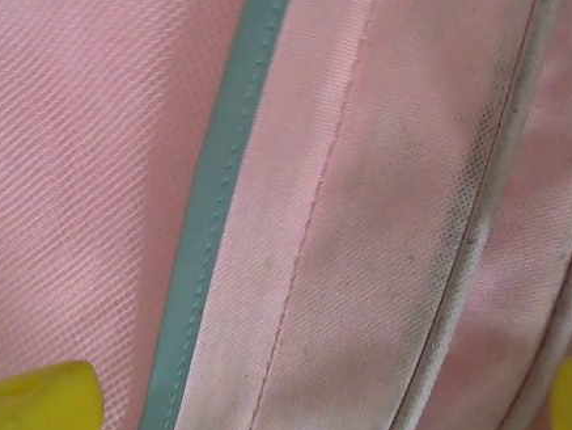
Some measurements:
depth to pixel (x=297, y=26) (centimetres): 12
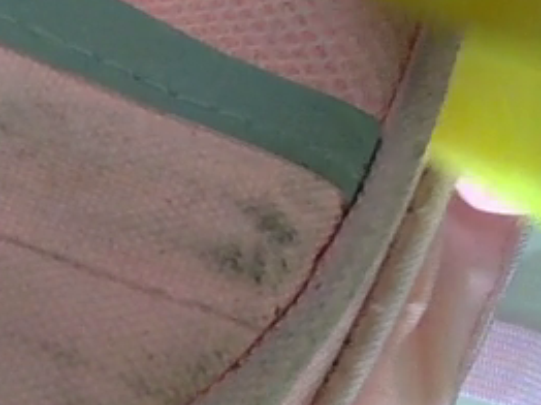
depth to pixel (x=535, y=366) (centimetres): 27
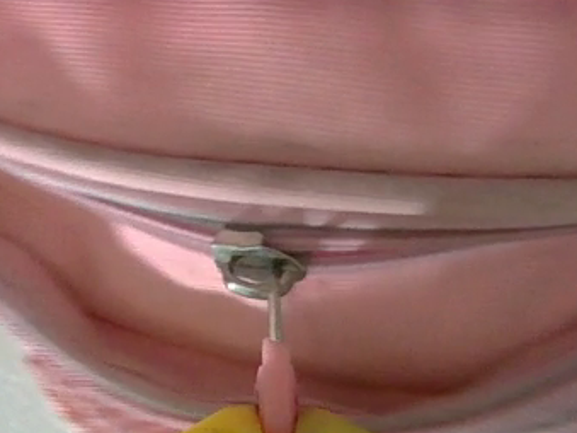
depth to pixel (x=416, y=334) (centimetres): 14
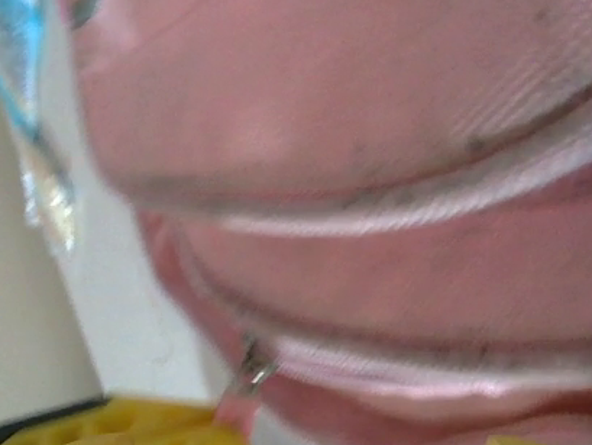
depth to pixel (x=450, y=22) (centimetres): 10
